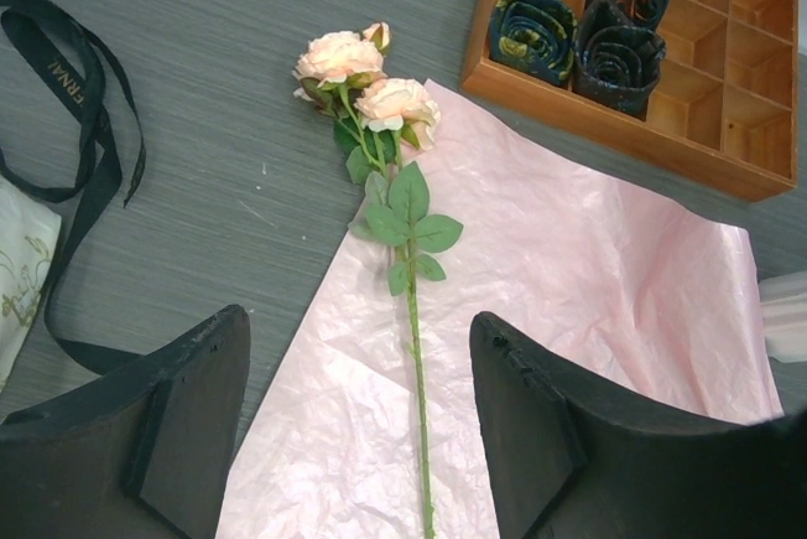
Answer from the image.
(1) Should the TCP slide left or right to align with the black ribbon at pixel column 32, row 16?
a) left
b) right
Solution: a)
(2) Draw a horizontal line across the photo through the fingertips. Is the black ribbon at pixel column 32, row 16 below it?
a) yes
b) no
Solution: b)
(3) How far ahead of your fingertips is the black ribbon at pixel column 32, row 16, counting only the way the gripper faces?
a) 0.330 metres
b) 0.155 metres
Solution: a)
